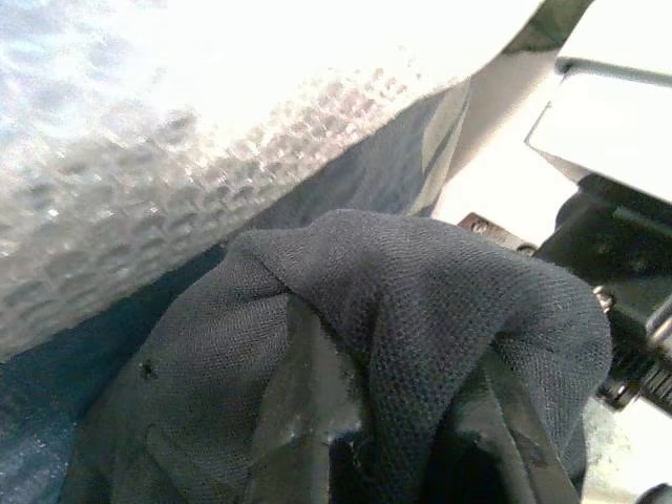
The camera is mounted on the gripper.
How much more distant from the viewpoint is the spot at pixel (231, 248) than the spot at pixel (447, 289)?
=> I'd say 47 millimetres.
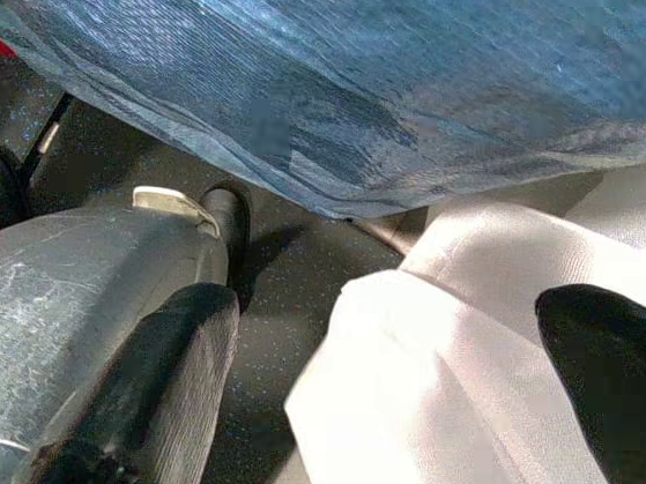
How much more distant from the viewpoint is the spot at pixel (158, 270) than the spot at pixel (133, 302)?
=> I'd say 32 millimetres.
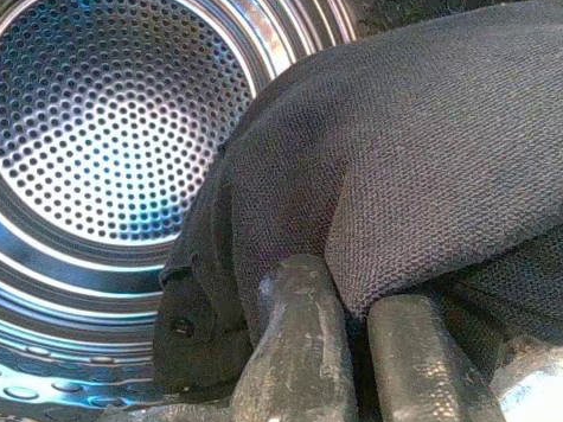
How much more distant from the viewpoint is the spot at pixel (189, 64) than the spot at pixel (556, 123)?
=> I'd say 538 millimetres.
